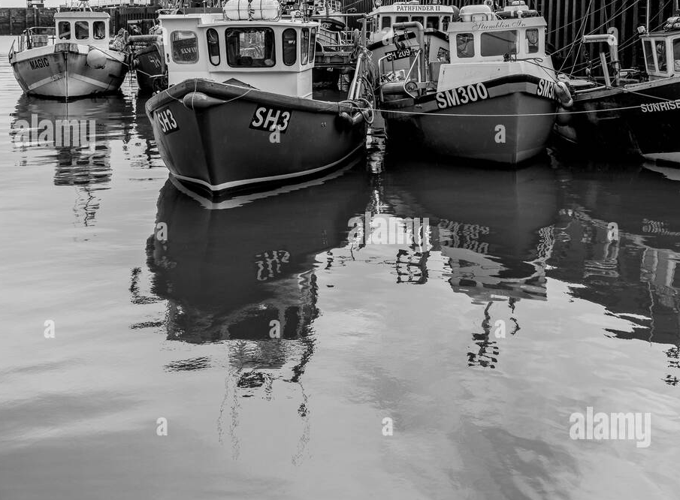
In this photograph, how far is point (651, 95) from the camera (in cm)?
1477

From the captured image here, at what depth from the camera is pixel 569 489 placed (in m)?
4.89

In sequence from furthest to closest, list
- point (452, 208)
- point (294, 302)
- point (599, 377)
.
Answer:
point (452, 208) > point (294, 302) > point (599, 377)

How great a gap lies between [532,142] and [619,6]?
12.5 m

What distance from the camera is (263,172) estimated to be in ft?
45.2

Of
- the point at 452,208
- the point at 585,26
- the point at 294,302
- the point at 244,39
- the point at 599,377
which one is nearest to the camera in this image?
the point at 599,377

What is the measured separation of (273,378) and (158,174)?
33.5ft

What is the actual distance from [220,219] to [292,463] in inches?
281

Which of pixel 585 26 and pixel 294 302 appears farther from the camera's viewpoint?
pixel 585 26

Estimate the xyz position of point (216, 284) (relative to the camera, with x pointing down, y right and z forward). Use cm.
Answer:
(34, -119, 914)

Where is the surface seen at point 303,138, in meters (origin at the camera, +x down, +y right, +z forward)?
(-1.67, -0.54, 14.11)

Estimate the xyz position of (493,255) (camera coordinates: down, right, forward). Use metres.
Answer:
(0.06, 1.67, 10.13)

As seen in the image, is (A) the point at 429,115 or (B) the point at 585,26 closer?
(A) the point at 429,115

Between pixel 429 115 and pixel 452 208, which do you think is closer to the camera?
pixel 452 208

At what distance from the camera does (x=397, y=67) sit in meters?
22.4

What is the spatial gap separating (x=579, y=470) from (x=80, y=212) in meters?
9.22

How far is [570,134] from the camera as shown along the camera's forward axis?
57.8 feet

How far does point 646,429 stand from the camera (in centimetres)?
559

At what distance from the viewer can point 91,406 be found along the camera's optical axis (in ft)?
20.2

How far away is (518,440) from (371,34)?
21.2m

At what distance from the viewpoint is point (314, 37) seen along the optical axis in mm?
16568

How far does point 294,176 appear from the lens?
47.4 feet

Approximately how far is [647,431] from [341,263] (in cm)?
488
